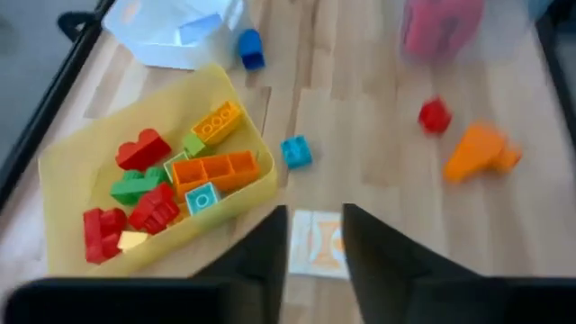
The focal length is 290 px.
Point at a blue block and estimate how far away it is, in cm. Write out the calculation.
Pixel: (297, 154)
Endpoints: (291, 137), (300, 165)
Apparent size = sqrt((300 - 291)^2 + (165 - 137)^2) = 29 px
Physical size ≈ 3.8 cm
Depth = focal length * physical size / apparent size = 290 * 3.8 / 29 = 38.0 cm
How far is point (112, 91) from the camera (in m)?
0.482
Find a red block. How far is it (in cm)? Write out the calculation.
Pixel: (139, 154)
Endpoints: (120, 167), (160, 138)
Apparent size = sqrt((160 - 120)^2 + (167 - 138)^2) = 49 px
Physical size ≈ 6.3 cm
Depth = focal length * physical size / apparent size = 290 * 6.3 / 49 = 37.3 cm
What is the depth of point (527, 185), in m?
0.319
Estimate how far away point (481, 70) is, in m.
0.391
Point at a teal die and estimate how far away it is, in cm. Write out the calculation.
Pixel: (202, 197)
Endpoints: (187, 205), (217, 190)
Apparent size = sqrt((217 - 187)^2 + (205 - 190)^2) = 34 px
Physical size ≈ 3.7 cm
Depth = focal length * physical size / apparent size = 290 * 3.7 / 34 = 31.6 cm
